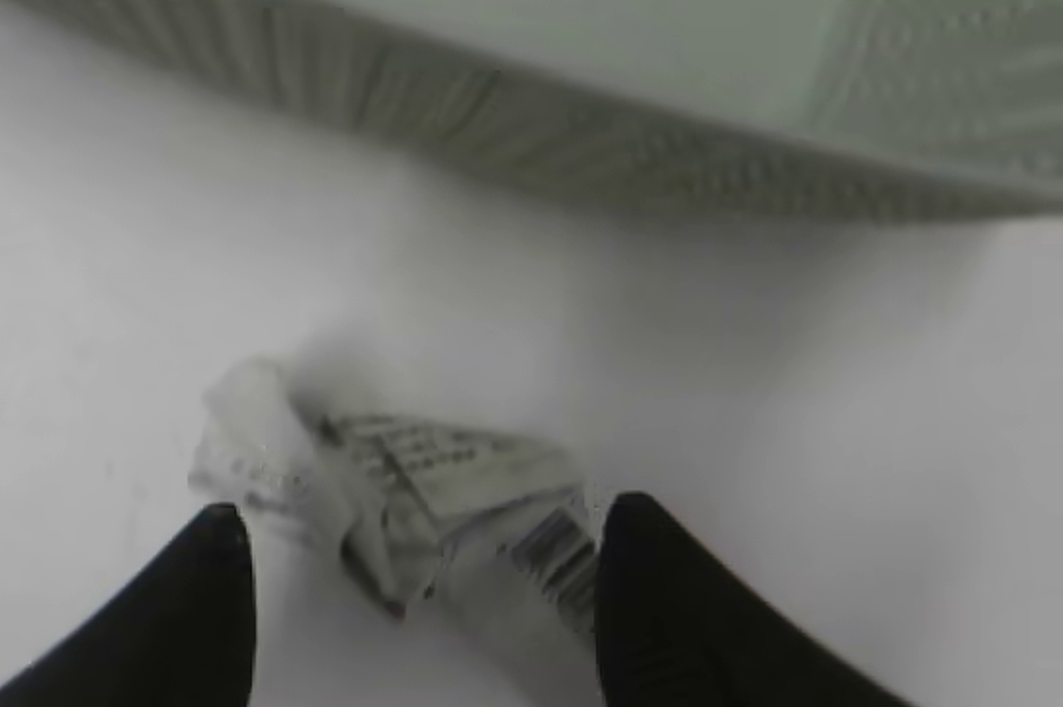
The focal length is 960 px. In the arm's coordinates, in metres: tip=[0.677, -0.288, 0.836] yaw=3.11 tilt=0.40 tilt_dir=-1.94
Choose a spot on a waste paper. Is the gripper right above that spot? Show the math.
Waste paper: pixel (399, 493)
Where the gripper would land: (401, 532)
Offset right in the picture ≈ 0.000 m
Offset up in the picture ≈ 0.006 m
Picture right, in the arm's axes = (cos(yaw), sin(yaw)) = (cos(3.11), sin(3.11)) = (-1.000, 0.032)
Picture up, in the arm's axes = (-sin(yaw), cos(yaw)) = (-0.032, -1.000)
Move = offset right * picture right + offset up * picture up = 0.000 * (-1.000, 0.032) + 0.006 * (-0.032, -1.000) = (0.000, -0.006) m
Target = tip + move = (0.677, -0.288) + (0.000, -0.006) = (0.677, -0.294) m
Length of the move = sqrt(0.000^2 + (-0.006)^2) = 0.006 m
Lined up (within 0.02 m)? 0.006 < 0.02, so yes
